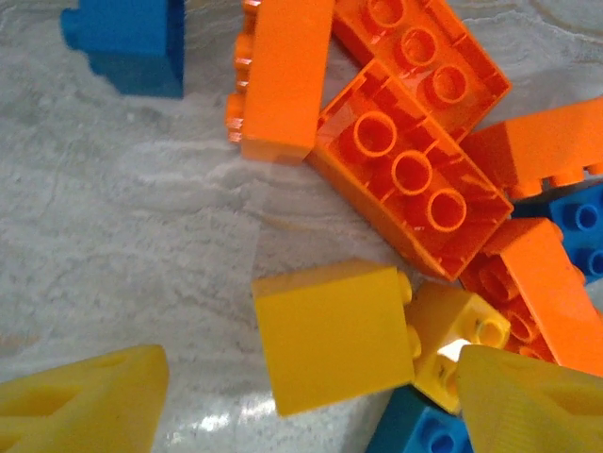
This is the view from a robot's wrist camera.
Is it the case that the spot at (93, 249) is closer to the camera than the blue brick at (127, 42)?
No
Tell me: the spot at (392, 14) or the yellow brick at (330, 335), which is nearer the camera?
yellow brick at (330, 335)
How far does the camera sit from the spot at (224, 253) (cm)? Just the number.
12.1
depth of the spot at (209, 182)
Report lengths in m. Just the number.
0.120
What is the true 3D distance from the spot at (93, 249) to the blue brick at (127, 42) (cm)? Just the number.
6.2
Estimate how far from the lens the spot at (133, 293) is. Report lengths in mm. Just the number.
116
